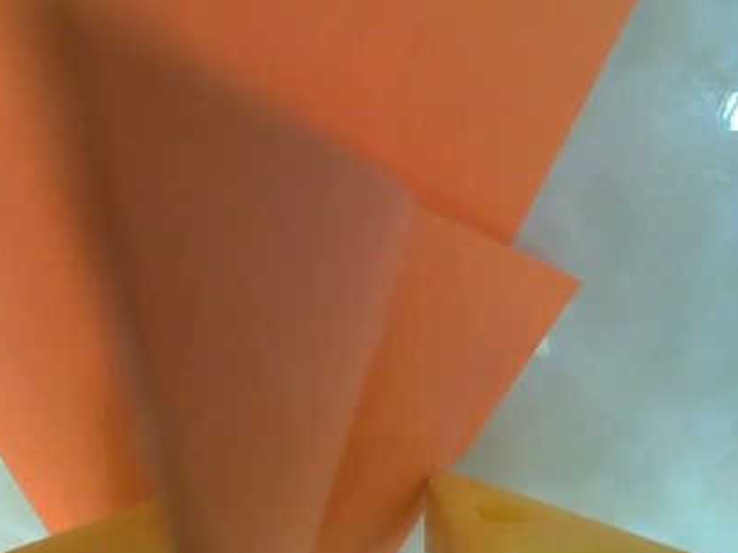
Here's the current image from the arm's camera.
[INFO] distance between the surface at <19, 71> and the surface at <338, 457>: 2 inches
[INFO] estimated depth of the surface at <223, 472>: 3 inches
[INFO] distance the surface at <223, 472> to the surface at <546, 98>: 2 inches
